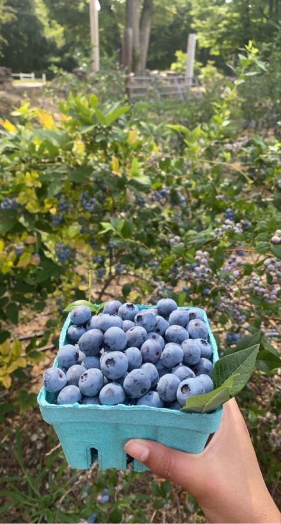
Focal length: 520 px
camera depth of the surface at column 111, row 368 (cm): 30.7
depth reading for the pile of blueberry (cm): 31.6
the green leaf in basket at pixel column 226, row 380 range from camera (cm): 29.0
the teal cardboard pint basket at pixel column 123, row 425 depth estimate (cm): 32.6
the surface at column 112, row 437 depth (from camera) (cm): 33.7
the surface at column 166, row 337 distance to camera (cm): 34.2
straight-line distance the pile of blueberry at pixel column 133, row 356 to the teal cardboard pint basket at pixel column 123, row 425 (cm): 4.6
